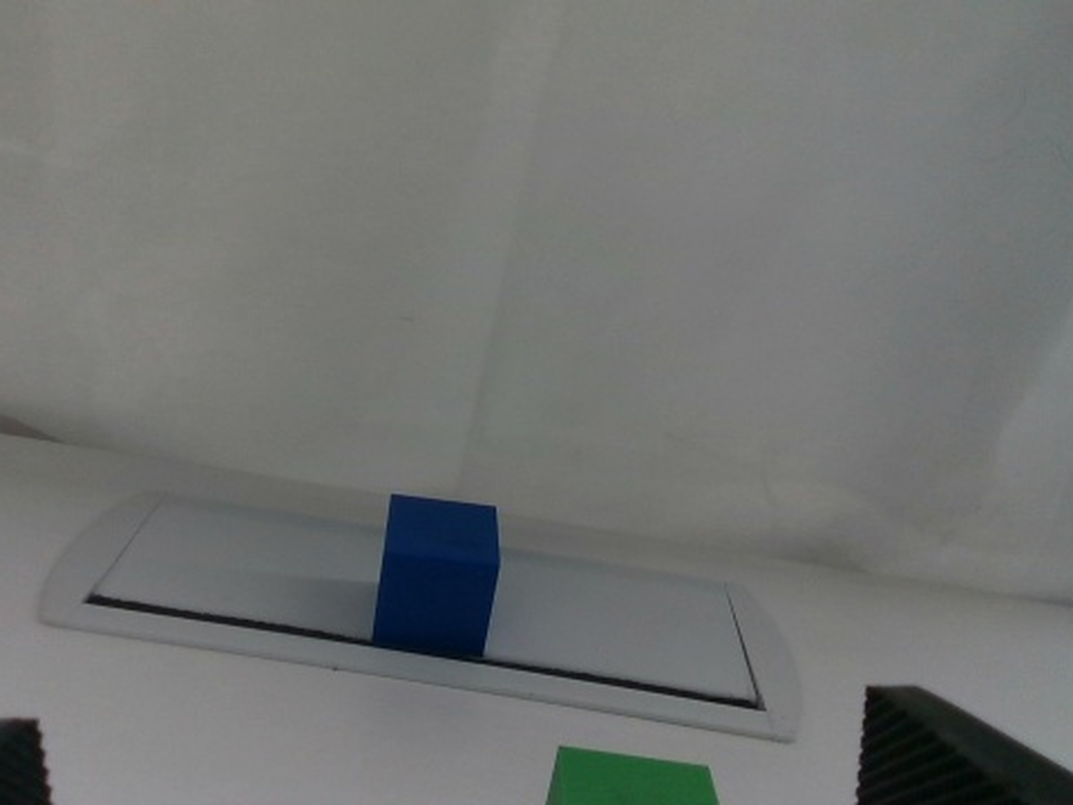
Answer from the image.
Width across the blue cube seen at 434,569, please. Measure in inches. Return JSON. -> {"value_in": 1.8}
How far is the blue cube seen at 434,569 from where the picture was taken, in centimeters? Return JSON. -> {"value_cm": 40.6}
